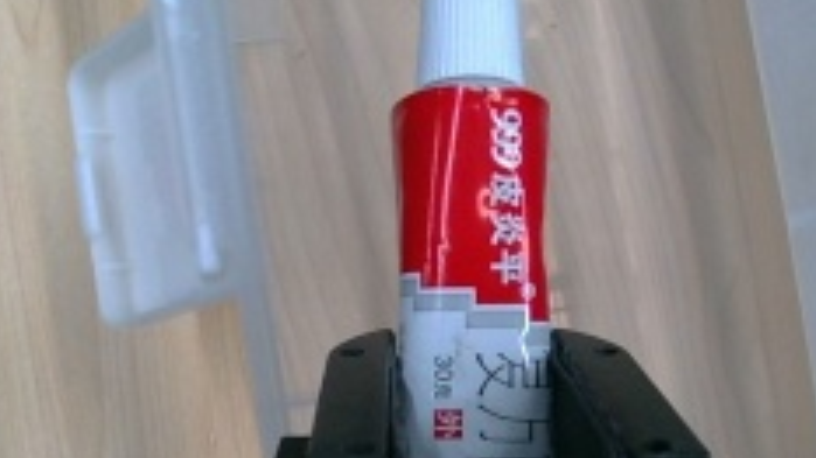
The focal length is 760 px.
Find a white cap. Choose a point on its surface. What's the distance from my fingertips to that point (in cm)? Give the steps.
Where the fingertips would meet: pixel (468, 383), depth: about 11.2 cm
White cap: pixel (467, 1), depth: about 10.9 cm
Ahead = object depth - fingertip depth = 10.9 - 11.2 = -0.3 cm
Right of the fingertips: about 0.0 cm
Down from the fingertips: about -5.5 cm
Straight-line distance = sqrt(ahead^2 + right^2 + down^2) = sqrt((-0.3)^2 + 0.0^2 + (-5.5)^2) = 5.5 cm
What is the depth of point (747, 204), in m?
0.28
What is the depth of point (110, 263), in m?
0.19
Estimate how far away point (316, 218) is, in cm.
25.5
